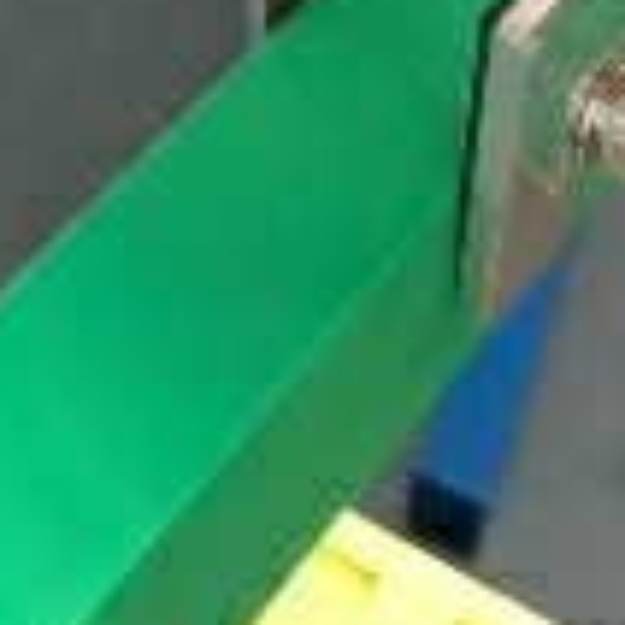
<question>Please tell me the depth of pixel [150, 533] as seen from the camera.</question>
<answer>approximately 117 millimetres</answer>
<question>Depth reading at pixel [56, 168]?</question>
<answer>approximately 488 millimetres</answer>
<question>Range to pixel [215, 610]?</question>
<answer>approximately 138 millimetres</answer>
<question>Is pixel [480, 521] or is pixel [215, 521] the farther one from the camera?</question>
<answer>pixel [480, 521]</answer>
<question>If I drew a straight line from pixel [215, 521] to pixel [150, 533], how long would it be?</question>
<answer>approximately 12 millimetres</answer>
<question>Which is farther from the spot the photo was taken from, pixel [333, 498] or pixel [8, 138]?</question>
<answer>pixel [8, 138]</answer>
